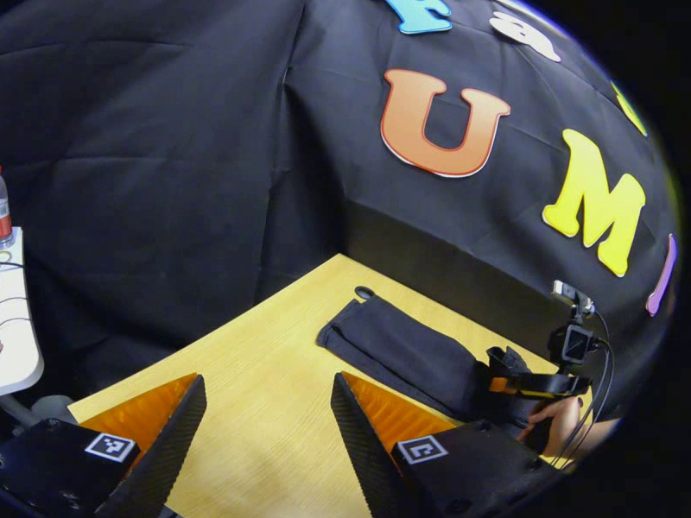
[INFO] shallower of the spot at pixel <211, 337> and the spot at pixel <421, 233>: spot at pixel <211, 337>
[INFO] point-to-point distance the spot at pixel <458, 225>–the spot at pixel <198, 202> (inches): 25.2
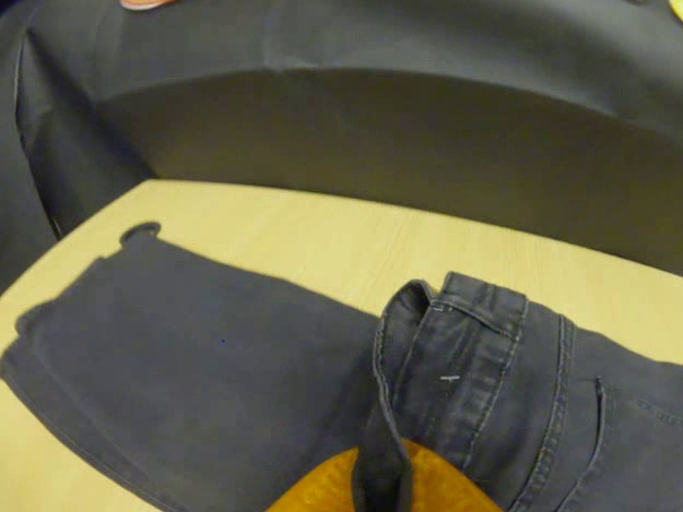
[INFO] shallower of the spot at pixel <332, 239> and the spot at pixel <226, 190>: spot at pixel <332, 239>
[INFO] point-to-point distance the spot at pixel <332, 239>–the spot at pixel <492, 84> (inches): 9.0
